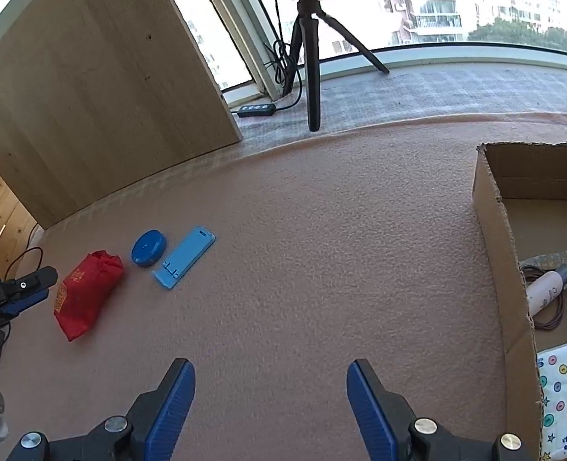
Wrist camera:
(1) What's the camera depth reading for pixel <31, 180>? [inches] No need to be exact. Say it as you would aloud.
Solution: nineteen inches
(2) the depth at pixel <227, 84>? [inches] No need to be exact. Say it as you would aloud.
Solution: twenty-one inches
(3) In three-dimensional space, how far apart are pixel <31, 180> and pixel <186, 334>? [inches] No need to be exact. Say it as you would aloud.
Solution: twenty-two inches
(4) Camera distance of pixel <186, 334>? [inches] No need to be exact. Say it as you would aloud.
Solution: eleven inches
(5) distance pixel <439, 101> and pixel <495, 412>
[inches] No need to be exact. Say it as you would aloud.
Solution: fifteen inches
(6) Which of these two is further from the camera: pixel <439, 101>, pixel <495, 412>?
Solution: pixel <439, 101>
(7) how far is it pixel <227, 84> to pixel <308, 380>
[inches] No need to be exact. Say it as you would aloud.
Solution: twenty-one inches
